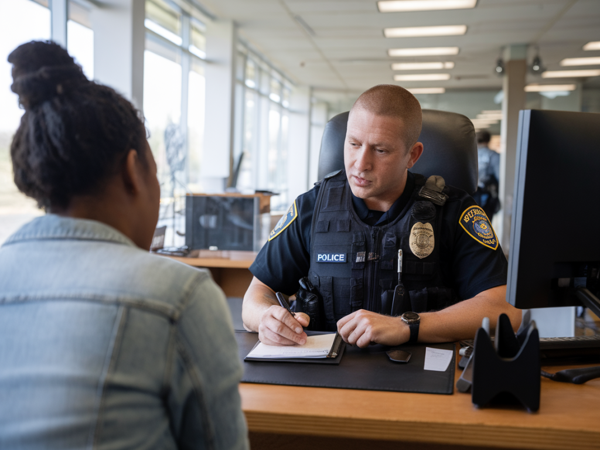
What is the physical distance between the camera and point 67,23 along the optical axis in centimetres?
354

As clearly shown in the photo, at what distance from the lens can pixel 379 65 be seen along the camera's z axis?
7805 mm

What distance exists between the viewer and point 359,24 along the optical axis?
5.74m

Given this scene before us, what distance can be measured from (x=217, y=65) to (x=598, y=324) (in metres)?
4.75

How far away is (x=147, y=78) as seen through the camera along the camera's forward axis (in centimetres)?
453

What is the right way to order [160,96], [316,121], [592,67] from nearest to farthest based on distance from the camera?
[160,96] < [592,67] < [316,121]

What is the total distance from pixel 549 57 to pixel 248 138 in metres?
4.58

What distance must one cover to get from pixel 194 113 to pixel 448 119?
459 centimetres

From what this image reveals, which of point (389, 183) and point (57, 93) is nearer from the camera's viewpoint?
point (57, 93)

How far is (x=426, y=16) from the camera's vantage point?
17.6 feet

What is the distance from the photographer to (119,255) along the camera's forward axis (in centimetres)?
57

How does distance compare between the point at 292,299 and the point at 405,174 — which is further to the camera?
the point at 292,299

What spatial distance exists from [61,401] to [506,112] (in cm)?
744

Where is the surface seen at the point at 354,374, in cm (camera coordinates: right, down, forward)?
(10, 28, 93)

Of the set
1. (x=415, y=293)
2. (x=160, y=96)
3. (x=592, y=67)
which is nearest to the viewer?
(x=415, y=293)

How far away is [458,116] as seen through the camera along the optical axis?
5.64 feet

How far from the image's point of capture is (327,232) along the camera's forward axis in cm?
149

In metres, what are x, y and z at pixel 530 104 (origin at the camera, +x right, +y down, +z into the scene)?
(4.12, -2.15, 8.89)

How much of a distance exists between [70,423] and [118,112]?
36 cm

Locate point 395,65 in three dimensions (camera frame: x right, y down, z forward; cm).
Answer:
(149, -248, 773)

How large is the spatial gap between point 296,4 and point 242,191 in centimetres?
218

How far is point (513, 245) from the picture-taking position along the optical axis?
0.92 m

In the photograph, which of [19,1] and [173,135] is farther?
[173,135]
